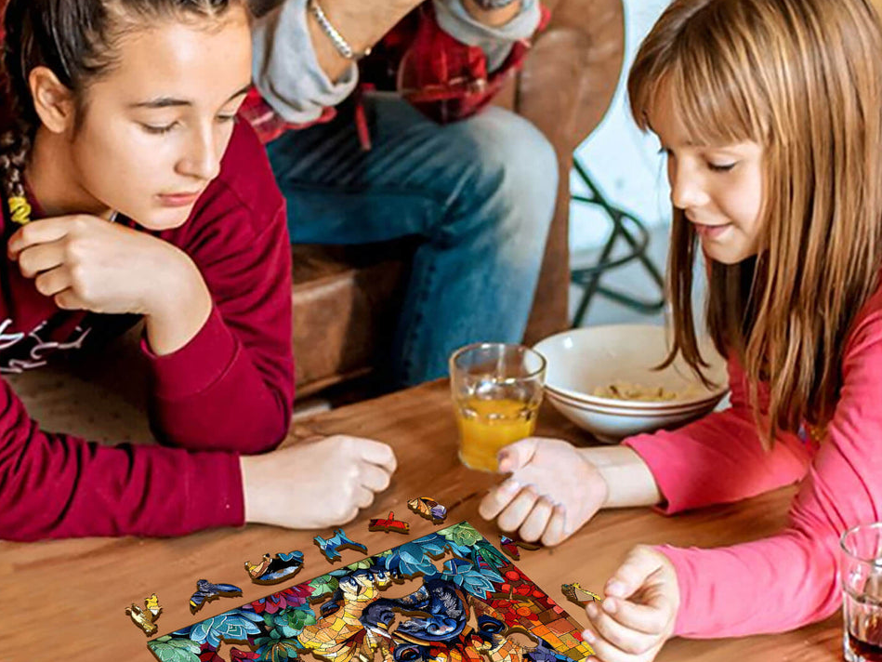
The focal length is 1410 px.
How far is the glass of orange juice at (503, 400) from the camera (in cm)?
148.1
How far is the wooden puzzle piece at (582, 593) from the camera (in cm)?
124.5
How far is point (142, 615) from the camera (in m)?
1.214
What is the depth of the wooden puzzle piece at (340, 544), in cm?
132.4
